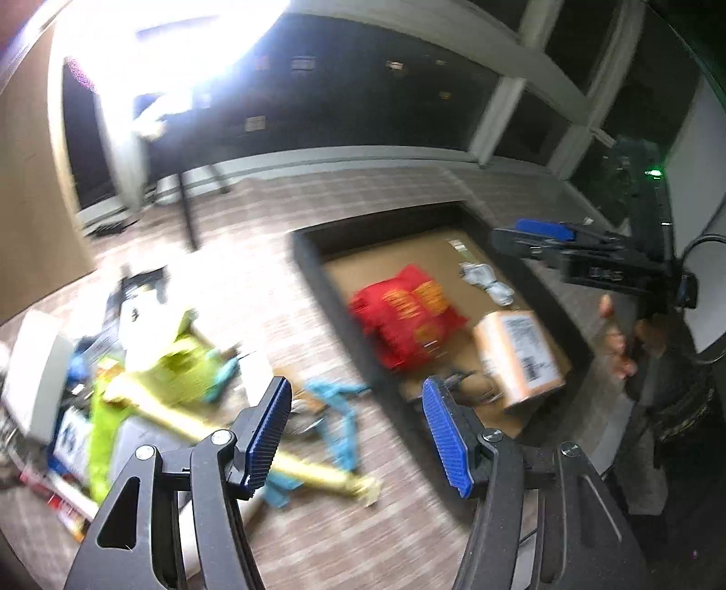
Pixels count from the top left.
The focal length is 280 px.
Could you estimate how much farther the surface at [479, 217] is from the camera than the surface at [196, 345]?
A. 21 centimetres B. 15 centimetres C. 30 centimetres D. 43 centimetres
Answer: A
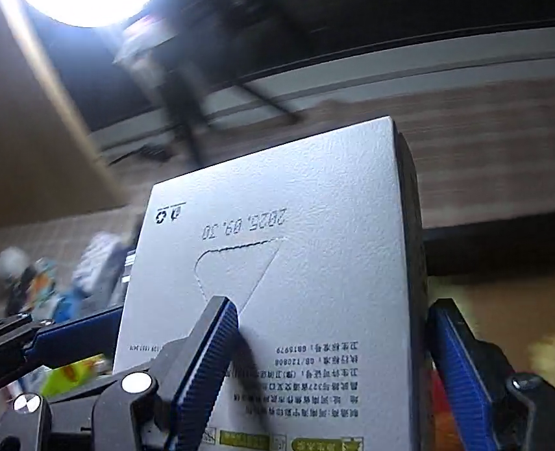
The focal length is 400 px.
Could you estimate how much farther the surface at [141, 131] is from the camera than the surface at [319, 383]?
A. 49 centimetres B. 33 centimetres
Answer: A
